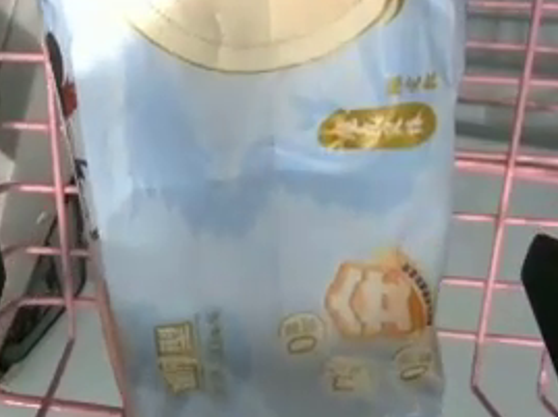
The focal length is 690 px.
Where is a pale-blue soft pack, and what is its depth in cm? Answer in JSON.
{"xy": [254, 25], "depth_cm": 10.9}
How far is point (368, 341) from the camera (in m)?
0.132
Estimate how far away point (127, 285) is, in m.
0.124
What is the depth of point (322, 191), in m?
0.120
